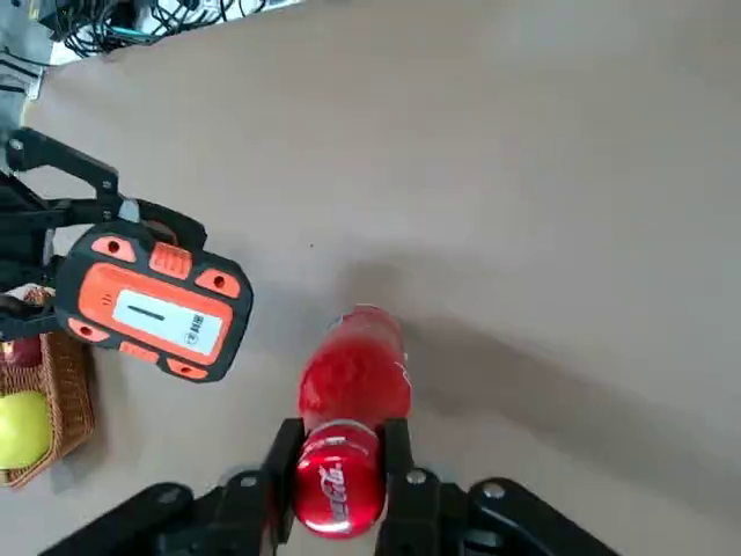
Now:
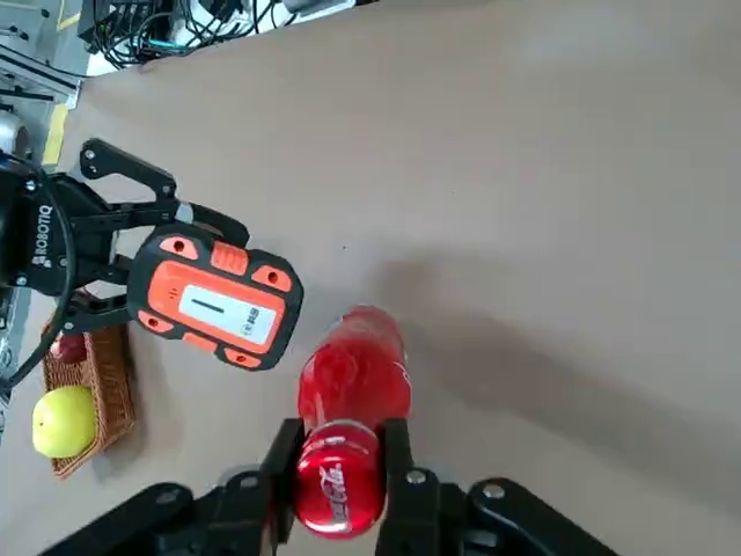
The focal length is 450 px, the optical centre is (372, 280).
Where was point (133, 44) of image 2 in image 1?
[97, 31]
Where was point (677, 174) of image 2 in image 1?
[653, 175]
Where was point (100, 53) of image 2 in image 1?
[62, 41]
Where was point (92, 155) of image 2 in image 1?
[19, 146]
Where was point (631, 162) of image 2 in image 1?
[606, 162]
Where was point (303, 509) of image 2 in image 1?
on the gripper
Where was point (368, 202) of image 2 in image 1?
[337, 200]
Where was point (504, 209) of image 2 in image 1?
[476, 209]
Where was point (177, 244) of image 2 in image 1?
[111, 245]
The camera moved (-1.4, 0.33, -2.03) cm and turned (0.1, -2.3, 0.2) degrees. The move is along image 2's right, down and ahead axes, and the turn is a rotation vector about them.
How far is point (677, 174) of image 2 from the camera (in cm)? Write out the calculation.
Same point in image 1: (653, 175)
Lens distortion: small
Corrected for the turn = (653, 175) rotated by (-0.1, 2.3, -0.2) degrees = (678, 172)
Shift in y = 172 − 174 = -2 px, too small to triangulate
Depth ≈ 33.3 cm
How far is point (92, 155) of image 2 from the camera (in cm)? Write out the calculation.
Same point in image 1: (19, 146)
Lens distortion: small
Corrected for the turn = (19, 146) rotated by (-0.1, 2.3, -0.2) degrees = (47, 152)
Shift in x = 47 − 92 = -45 px
Pixels from centre = 47 − 372 = -325 px
Depth = (focal length × move right − pixels from centre × move ahead) ÷ shift = (450 × (-1.4) − (-325) × (-2.03)) ÷ (-45) = (-630 − 659.75) ÷ (-45) = -1289.75 ÷ (-45) = 28.7 cm
